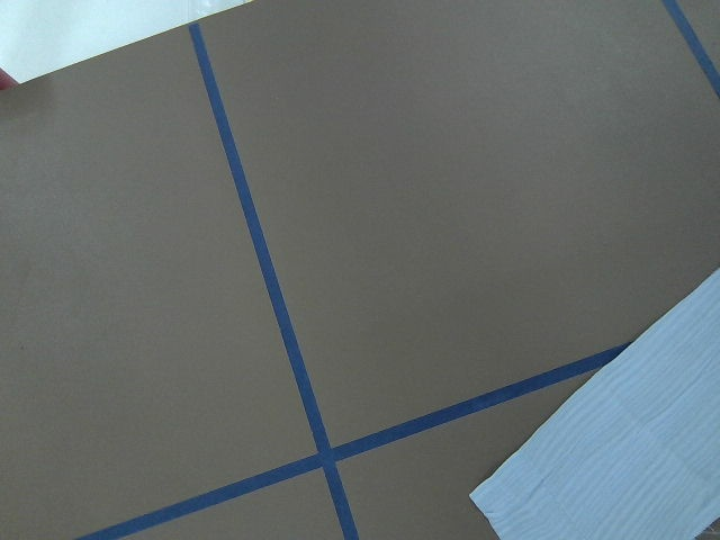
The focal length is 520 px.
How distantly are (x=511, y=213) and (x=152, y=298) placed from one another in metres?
0.297

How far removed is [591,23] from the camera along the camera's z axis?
449mm

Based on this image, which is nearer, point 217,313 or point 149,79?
point 217,313

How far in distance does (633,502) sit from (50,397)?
1.460ft

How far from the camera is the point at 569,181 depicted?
42.0 centimetres

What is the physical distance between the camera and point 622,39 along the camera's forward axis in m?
0.444

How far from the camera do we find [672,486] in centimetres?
36.7

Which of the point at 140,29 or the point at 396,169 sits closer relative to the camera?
the point at 396,169

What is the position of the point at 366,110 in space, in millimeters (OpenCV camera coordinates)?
(5, -139, 447)

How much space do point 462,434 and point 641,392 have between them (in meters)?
0.134

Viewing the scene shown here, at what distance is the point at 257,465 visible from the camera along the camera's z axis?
1.283ft

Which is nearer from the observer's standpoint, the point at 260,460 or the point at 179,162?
the point at 260,460

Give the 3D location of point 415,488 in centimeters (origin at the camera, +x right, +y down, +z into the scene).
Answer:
(4.0, 15.7, 38.0)

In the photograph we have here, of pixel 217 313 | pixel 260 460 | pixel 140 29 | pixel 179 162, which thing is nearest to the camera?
pixel 260 460

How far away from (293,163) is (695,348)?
0.343 m

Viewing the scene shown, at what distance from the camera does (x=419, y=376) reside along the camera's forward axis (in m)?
0.396

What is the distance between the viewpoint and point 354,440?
0.390 meters

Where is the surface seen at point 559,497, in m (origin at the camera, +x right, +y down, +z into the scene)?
(0.141, 0.160, 0.371)

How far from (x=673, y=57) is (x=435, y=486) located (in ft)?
1.309

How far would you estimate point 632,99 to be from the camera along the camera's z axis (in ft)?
1.415

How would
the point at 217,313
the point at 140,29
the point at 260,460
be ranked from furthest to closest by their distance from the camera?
the point at 140,29 > the point at 217,313 > the point at 260,460

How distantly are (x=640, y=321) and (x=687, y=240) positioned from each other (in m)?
0.075

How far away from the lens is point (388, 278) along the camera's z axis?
414mm
